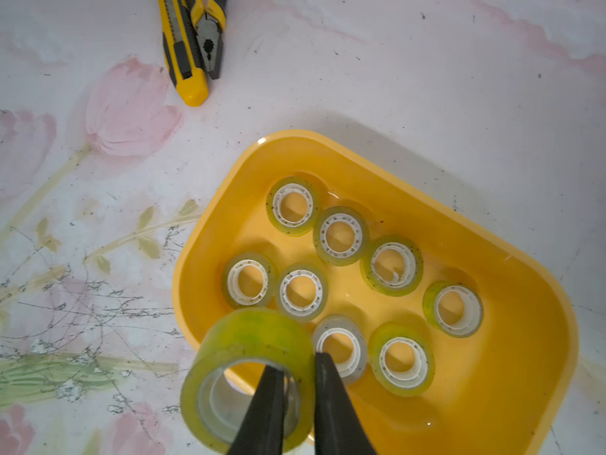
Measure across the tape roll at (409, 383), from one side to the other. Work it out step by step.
Real size: about 4.8 cm
Opposite edges: (376, 378), (424, 340)
Size in pixels = sqrt((424 - 376)^2 + (378 - 340)^2) = 61 px
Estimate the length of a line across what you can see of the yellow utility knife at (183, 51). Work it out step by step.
Real size: about 3.6 cm
Opposite edges: (164, 55), (199, 49)
Size in pixels = sqrt((199 - 164)^2 + (55 - 49)^2) = 36 px
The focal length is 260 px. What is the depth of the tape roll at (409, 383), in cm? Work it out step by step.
Distance from the camera = focal length * real size / size in pixels = 260 * 4.8 / 61 = 20.5 cm
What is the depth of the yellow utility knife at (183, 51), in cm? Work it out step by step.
Distance from the camera = focal length * real size / size in pixels = 260 * 3.6 / 36 = 26.0 cm
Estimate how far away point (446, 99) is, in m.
0.247
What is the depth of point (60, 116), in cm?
28.2
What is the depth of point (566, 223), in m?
0.222
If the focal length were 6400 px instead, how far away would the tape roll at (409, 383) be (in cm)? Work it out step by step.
Distance from the camera = focal length * real size / size in pixels = 6400 * 4.8 / 61 = 503.6 cm
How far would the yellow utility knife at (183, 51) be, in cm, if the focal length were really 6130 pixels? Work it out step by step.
Distance from the camera = focal length * real size / size in pixels = 6130 * 3.6 / 36 = 613.0 cm
